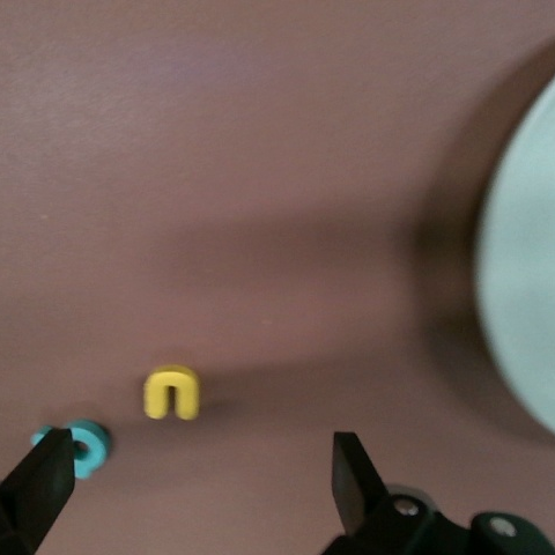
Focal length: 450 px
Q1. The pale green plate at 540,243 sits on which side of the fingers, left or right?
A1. right

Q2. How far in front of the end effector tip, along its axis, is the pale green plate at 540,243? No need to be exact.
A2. 0.04 metres

